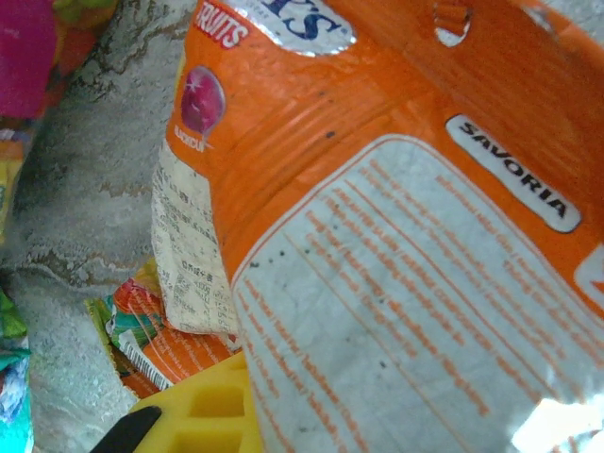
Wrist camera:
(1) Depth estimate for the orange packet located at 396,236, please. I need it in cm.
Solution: 4.9 cm
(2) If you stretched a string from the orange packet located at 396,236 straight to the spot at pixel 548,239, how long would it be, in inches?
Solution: 0.8 in
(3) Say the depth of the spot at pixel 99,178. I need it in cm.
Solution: 14.4 cm
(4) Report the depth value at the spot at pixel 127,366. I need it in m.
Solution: 0.118 m
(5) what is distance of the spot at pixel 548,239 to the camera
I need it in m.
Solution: 0.047 m
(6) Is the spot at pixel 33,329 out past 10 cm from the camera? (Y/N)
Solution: Y
